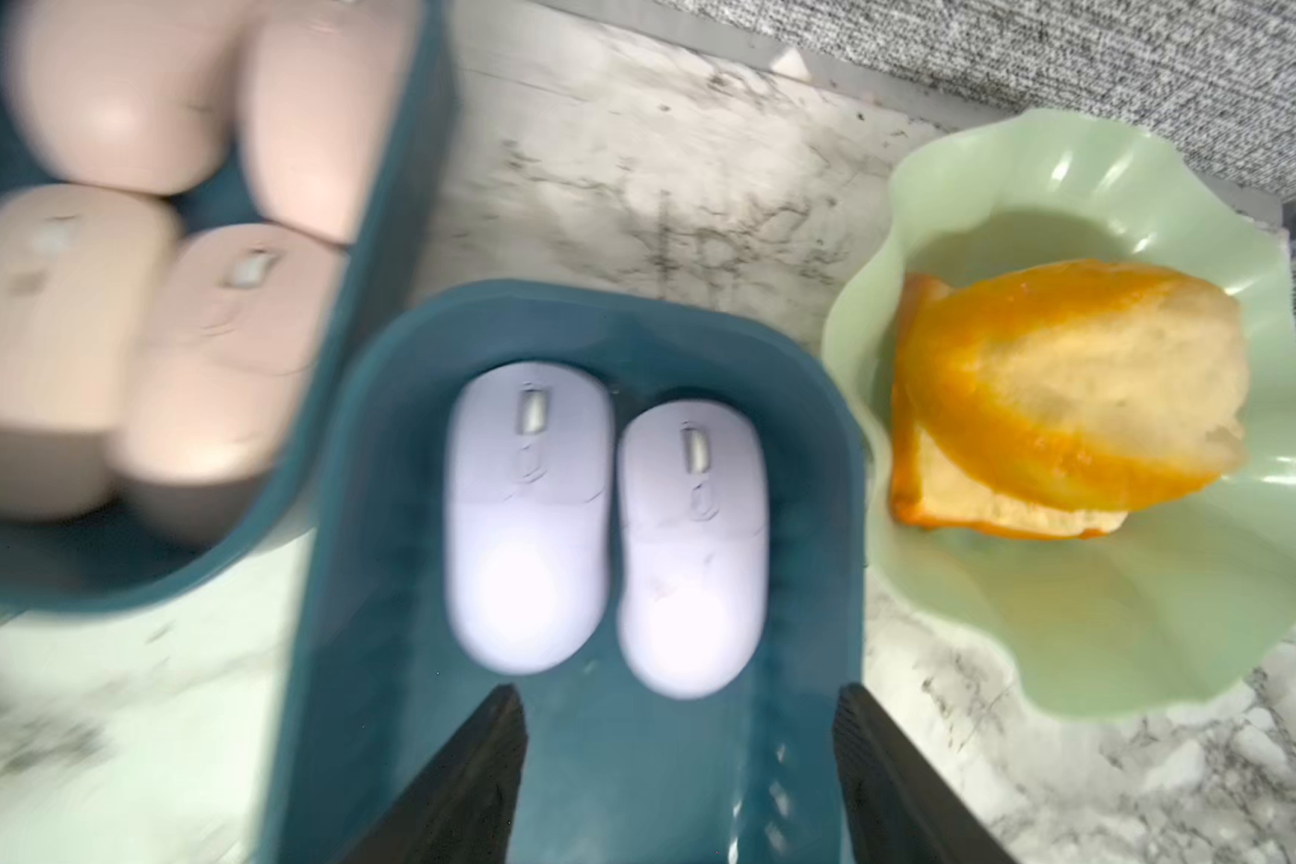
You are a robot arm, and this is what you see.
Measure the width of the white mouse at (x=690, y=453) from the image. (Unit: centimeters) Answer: Around 5.4 cm across.
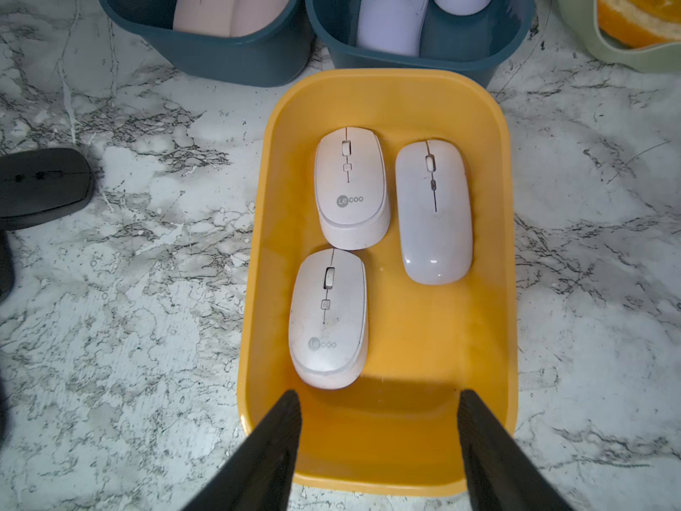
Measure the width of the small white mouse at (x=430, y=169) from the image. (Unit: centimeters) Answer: Around 5.3 cm across.
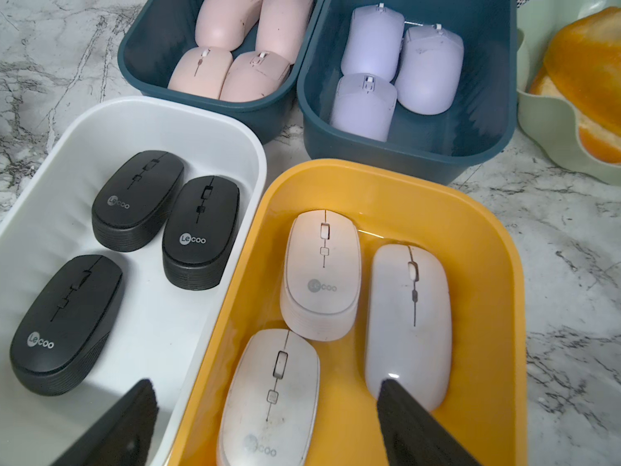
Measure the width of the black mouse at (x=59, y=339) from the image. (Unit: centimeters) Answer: Around 5.9 cm across.
